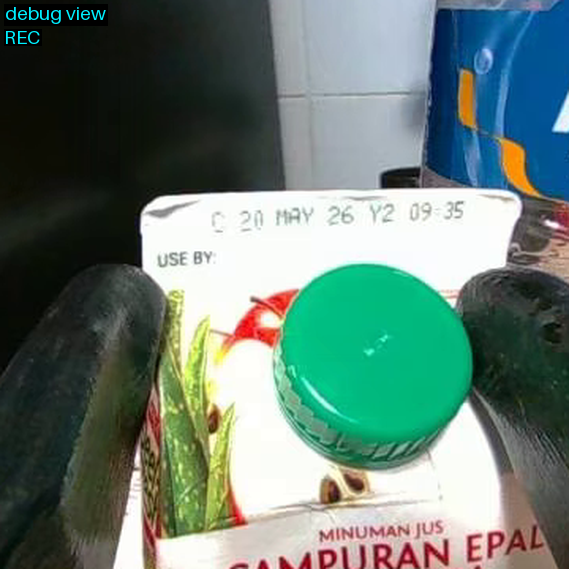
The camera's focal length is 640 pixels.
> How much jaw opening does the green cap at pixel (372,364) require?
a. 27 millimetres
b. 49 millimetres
a
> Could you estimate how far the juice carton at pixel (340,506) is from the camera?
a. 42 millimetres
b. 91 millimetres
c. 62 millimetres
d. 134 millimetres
b
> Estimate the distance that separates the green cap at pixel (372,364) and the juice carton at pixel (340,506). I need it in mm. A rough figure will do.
21 millimetres
